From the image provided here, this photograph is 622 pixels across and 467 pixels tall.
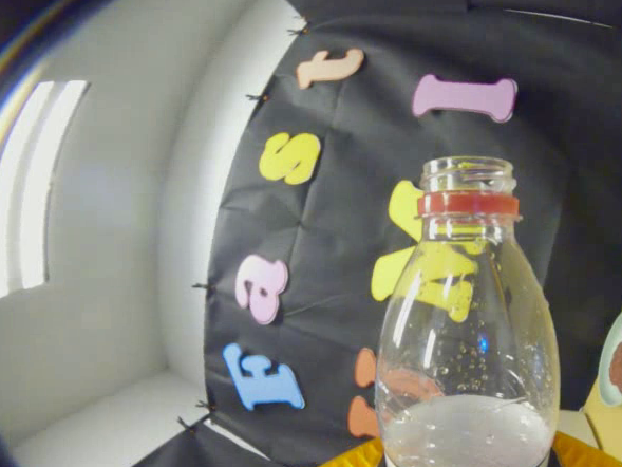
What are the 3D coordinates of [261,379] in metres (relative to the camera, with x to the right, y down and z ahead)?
(-0.218, 0.570, 1.151)

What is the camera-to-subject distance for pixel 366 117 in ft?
3.315

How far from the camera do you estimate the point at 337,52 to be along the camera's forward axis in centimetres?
116.3

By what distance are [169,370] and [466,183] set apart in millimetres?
1990

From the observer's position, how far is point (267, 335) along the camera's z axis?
1.144 metres

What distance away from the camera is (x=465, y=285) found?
8.5cm

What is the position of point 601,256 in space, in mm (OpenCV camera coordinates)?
(610, 30, 550)

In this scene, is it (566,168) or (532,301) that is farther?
(566,168)

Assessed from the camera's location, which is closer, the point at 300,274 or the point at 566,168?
the point at 566,168

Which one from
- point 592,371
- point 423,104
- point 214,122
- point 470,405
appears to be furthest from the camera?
point 214,122

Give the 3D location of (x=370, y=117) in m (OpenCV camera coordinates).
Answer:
(0.145, -0.405, 1.004)

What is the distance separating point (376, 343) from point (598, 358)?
578mm

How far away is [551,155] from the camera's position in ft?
2.162

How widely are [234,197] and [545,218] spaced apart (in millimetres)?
1075

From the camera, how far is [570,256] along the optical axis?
0.594 m

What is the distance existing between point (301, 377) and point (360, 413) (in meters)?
0.239

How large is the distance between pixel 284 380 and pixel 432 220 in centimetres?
113.6

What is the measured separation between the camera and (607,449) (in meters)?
0.297

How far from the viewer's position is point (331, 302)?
991 mm

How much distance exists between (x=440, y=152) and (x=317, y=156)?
408 mm

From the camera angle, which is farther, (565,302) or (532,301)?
(565,302)

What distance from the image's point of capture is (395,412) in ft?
0.288

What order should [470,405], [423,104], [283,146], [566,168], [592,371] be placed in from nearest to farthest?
[470,405], [592,371], [566,168], [423,104], [283,146]
